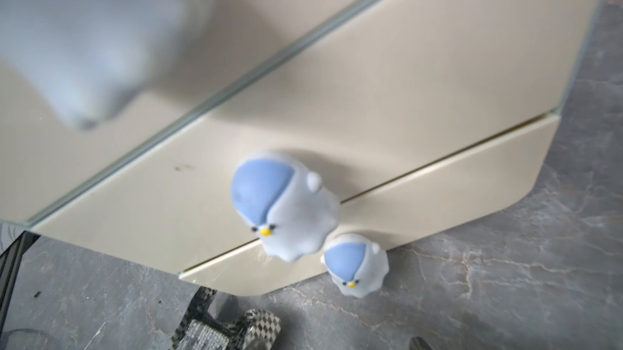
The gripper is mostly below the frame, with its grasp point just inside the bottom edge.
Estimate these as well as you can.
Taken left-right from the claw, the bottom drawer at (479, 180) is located 0.06 m right.
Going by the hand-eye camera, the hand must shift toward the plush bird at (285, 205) up.
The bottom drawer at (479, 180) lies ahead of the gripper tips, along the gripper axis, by 0.03 m.
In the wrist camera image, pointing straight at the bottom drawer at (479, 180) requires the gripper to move up.
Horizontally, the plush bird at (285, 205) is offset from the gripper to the left.
